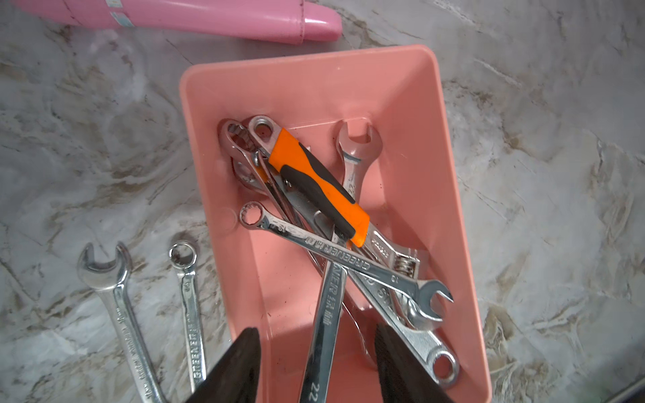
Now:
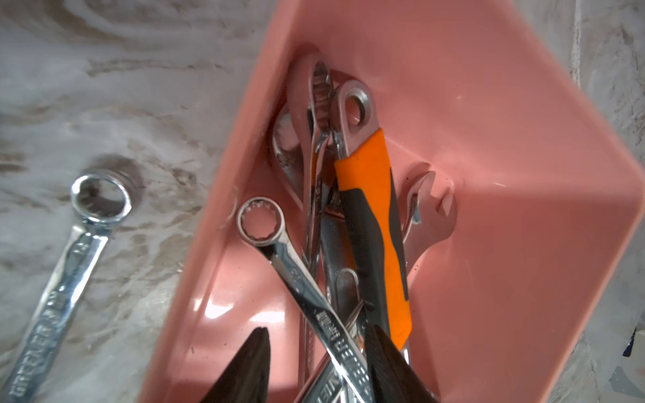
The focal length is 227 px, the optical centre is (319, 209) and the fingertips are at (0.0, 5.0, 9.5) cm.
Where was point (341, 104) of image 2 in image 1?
[253, 133]
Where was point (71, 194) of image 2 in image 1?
[170, 262]
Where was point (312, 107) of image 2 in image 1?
[236, 146]
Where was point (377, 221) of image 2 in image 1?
[306, 174]
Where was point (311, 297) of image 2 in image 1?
[298, 234]
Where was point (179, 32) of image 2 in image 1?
[172, 158]
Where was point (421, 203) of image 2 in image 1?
[346, 145]
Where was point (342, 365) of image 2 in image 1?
[336, 259]
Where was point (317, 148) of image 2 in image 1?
[257, 162]
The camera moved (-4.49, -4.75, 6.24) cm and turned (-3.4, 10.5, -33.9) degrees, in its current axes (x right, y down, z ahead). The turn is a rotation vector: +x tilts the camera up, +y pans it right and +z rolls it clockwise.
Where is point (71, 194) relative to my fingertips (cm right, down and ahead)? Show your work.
In image 1: (170, 262)
Lens distortion: small, but non-square pixels can throw off triangulation
Estimated depth: about 10.1 cm
Right of the camera = (x - centre x) * depth / focal length = (71 - 319) * 10.1 / 227 = -11.0 cm
Down from the camera = (y - centre y) * depth / focal length = (194 - 209) * 10.1 / 227 = -0.7 cm
Offset = (right, down, depth) - fingertips = (-11.0, -0.7, 10.1) - (0.0, 5.0, 9.5) = (-11.0, -5.7, 0.6) cm
If I closed now, would that point be between the fingertips? no
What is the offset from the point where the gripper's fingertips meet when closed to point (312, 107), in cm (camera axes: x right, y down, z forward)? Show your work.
In image 1: (236, 146)
Lens distortion: small, but non-square pixels can throw off triangulation
Estimated depth: about 8.5 cm
Right of the camera: about -0.2 cm
Down from the camera: about -3.6 cm
Offset = (right, down, depth) - fingertips = (-0.2, -3.6, 8.5) - (0.0, 5.0, 9.5) = (-0.2, -8.6, -1.0) cm
If I closed now, would that point be between the fingertips? no
